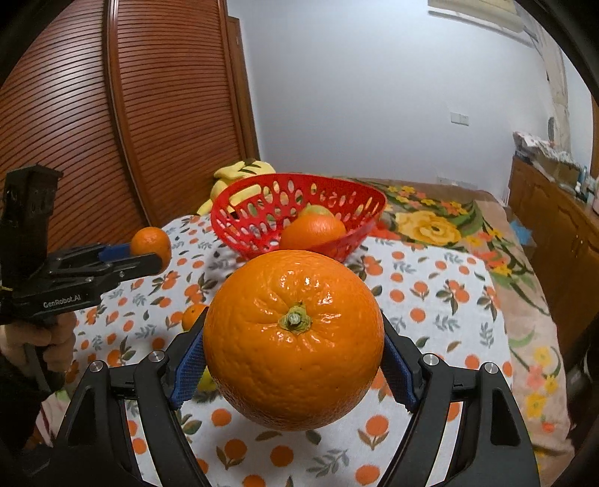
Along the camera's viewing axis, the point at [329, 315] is 66 millimetres out.
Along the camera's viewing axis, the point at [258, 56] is 1646 millimetres out.
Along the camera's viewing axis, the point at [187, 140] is 898 millimetres out.
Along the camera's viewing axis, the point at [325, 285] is 72 millimetres out.
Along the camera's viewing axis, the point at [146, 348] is 238 millimetres out.
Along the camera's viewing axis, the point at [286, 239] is 294 millimetres out.
